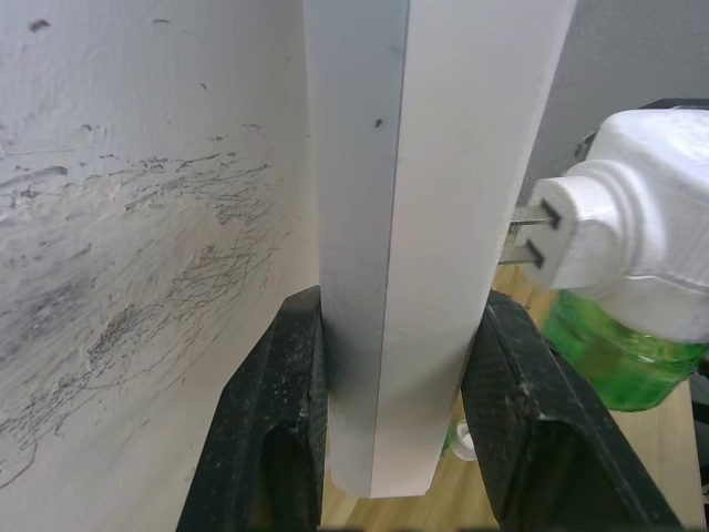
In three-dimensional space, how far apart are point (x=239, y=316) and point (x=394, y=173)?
about 19.2cm

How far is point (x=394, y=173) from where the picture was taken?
about 6.1cm

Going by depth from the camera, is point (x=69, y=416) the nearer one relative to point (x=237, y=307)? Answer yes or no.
yes

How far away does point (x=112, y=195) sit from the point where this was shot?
about 12.6cm

